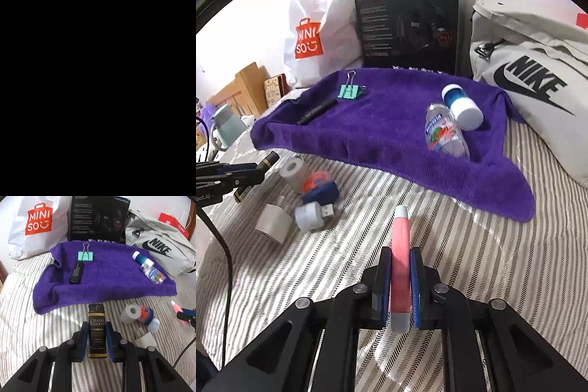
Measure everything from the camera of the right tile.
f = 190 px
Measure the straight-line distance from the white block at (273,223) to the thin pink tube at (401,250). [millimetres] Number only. 117
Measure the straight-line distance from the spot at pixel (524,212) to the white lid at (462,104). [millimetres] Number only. 140
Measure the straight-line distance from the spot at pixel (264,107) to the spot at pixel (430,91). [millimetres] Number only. 846
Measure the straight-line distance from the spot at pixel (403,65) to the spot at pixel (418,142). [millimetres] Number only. 250
